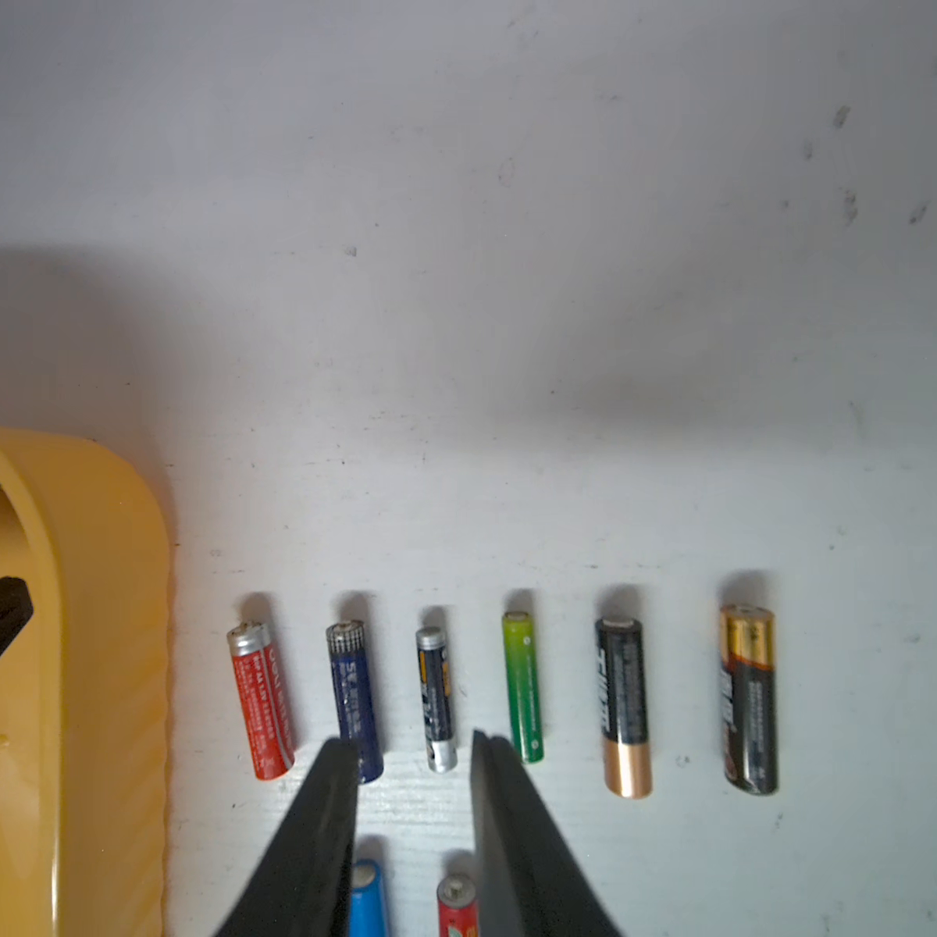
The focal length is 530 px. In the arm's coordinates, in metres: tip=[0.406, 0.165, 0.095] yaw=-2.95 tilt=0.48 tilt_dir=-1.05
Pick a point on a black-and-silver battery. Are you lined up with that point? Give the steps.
Black-and-silver battery: pixel (431, 635)
Spot straight below the gripper: (448, 627)
Error right in the picture ≈ -0.005 m
Error up in the picture ≈ -0.001 m
Picture right, in the arm's axes = (cos(yaw), sin(yaw)) = (cos(-2.95), sin(-2.95)) = (-0.982, -0.190)
Picture up, in the arm's axes = (-sin(yaw), cos(yaw)) = (0.190, -0.982)
Move = error right * picture right + error up * picture up = -0.005 * (-0.982, -0.190) + (-0.001) * (0.190, -0.982) = (0.005, 0.002) m
New position = tip + move = (0.406, 0.165) + (0.005, 0.002) = (0.411, 0.167) m
Distance to move = sqrt(0.005^2 + 0.002^2) = 0.005 m
Lined up (within 0.02 m)? 0.005 < 0.02, so yes
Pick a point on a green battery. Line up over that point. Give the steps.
Green battery: pixel (514, 622)
Spot straight below the gripper: (448, 627)
Error right in the picture ≈ 0.021 m
Error up in the picture ≈ 0.005 m
Picture right, in the arm's axes = (cos(yaw), sin(yaw)) = (cos(-2.95), sin(-2.95)) = (-0.982, -0.190)
Picture up, in the arm's axes = (-sin(yaw), cos(yaw)) = (0.190, -0.982)
Move = error right * picture right + error up * picture up = 0.021 * (-0.982, -0.190) + 0.005 * (0.190, -0.982) = (-0.020, -0.009) m
New position = tip + move = (0.406, 0.165) + (-0.020, -0.009) = (0.386, 0.156) m
Distance to move = sqrt((-0.020)^2 + (-0.009)^2) = 0.022 m
Lined up already (within 0.02 m)? 0.022 >= 0.02, so no
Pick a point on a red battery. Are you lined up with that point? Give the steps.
Red battery: pixel (254, 655)
Spot straight below the gripper: (448, 627)
Error right in the picture ≈ -0.064 m
Error up in the picture ≈ -0.010 m
Picture right, in the arm's axes = (cos(yaw), sin(yaw)) = (cos(-2.95), sin(-2.95)) = (-0.982, -0.190)
Picture up, in the arm's axes = (-sin(yaw), cos(yaw)) = (0.190, -0.982)
Move = error right * picture right + error up * picture up = -0.064 * (-0.982, -0.190) + (-0.010) * (0.190, -0.982) = (0.061, 0.022) m
New position = tip + move = (0.406, 0.165) + (0.061, 0.022) = (0.467, 0.187) m
Distance to move = sqrt(0.061^2 + 0.022^2) = 0.065 m
Lined up (within 0.02 m)? 0.065 >= 0.02, so no
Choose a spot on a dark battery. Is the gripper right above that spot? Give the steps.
Dark battery: pixel (748, 652)
Spot straight below the gripper: (448, 627)
Error right in the picture ≈ 0.087 m
Error up in the picture ≈ 0.001 m
Picture right, in the arm's axes = (cos(yaw), sin(yaw)) = (cos(-2.95), sin(-2.95)) = (-0.982, -0.190)
Picture up, in the arm's axes = (-sin(yaw), cos(yaw)) = (0.190, -0.982)
Move = error right * picture right + error up * picture up = 0.087 * (-0.982, -0.190) + 0.001 * (0.190, -0.982) = (-0.085, -0.018) m
New position = tip + move = (0.406, 0.165) + (-0.085, -0.018) = (0.321, 0.147) m
Distance to move = sqrt((-0.085)^2 + (-0.018)^2) = 0.087 m
Lined up (within 0.02 m)? 0.087 >= 0.02, so no
